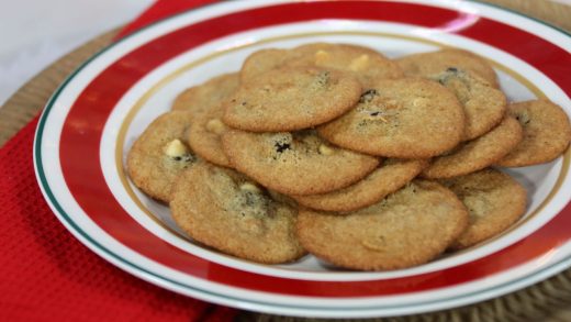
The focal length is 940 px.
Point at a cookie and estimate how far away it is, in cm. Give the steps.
Position in the image: (388, 229)
Endpoints: (302, 244), (467, 215)
Apparent span = √((467 − 302)² + (244 − 215)²) = 168 px
Actual span ≈ 6.2 cm
Distance = focal length × actual span ÷ apparent span = 940 × 6.2 ÷ 168 = 34.7 cm
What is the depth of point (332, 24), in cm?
48.9
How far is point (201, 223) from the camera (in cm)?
35.9
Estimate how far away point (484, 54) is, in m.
0.450
